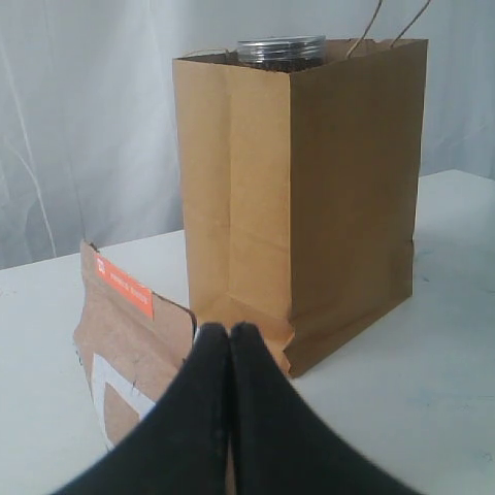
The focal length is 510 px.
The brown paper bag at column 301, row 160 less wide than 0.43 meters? Yes
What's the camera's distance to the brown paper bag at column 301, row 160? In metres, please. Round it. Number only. 0.36
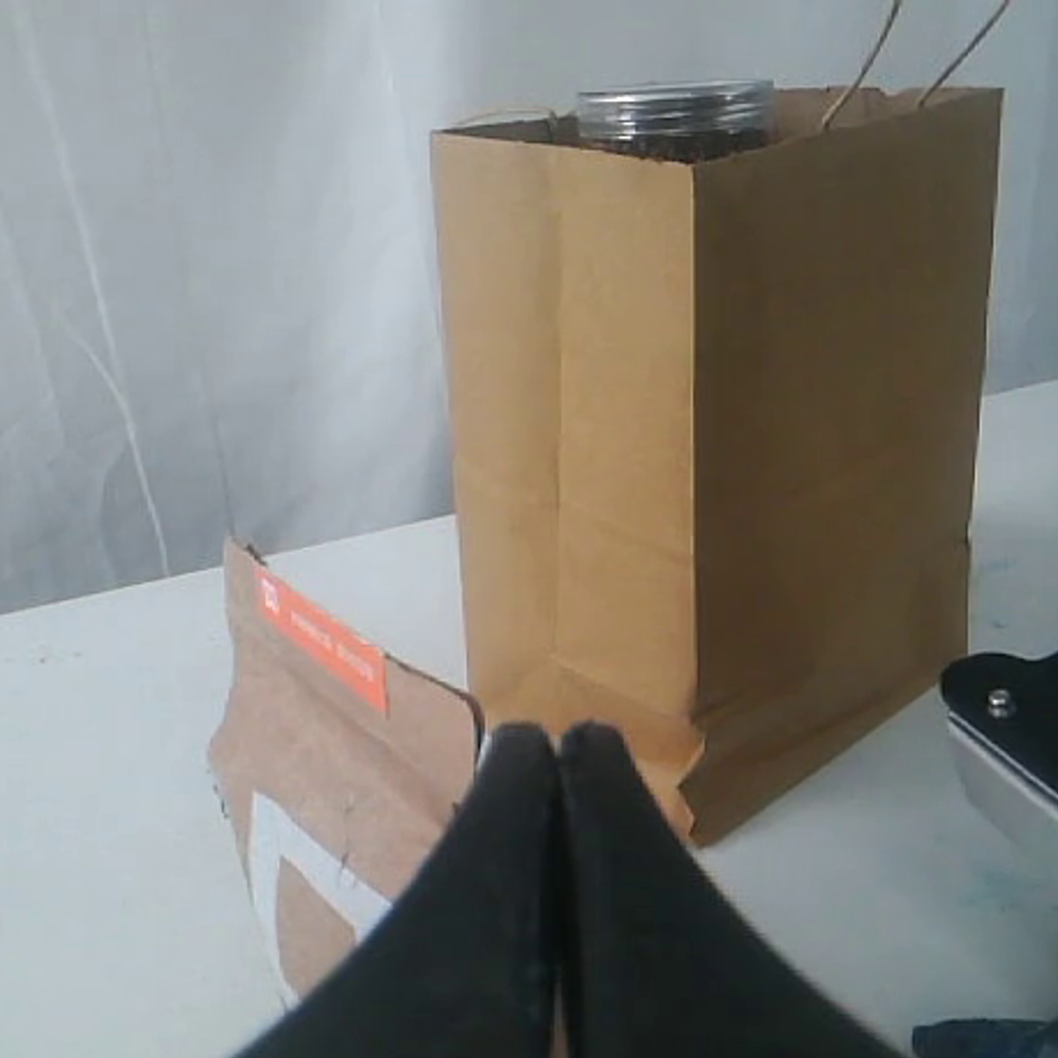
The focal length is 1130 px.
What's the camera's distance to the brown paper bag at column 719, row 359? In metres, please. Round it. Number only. 0.36
